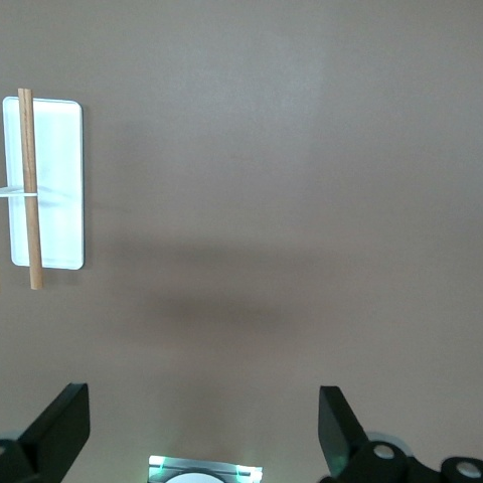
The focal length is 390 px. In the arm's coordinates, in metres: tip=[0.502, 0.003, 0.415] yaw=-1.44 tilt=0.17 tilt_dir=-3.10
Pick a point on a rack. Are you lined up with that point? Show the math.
Rack: pixel (31, 191)
Spot straight below the gripper: (227, 216)
Offset right in the image ~ -0.230 m
Offset up in the image ~ 0.052 m
Image right, in the arm's axes = (cos(yaw), sin(yaw)) = (cos(-1.44), sin(-1.44)) = (0.130, -0.991)
Image up, in the arm's axes = (-sin(yaw), cos(yaw)) = (0.991, 0.130)
Move = offset right * image right + offset up * image up = -0.230 * (0.130, -0.991) + 0.052 * (0.991, 0.130) = (0.022, 0.235) m
Target = tip + move = (0.502, 0.003) + (0.022, 0.235) = (0.524, 0.238) m
Length of the move = sqrt(0.022**2 + 0.235**2) = 0.236 m
Lined up (within 0.02 m)? 0.236 >= 0.02, so no
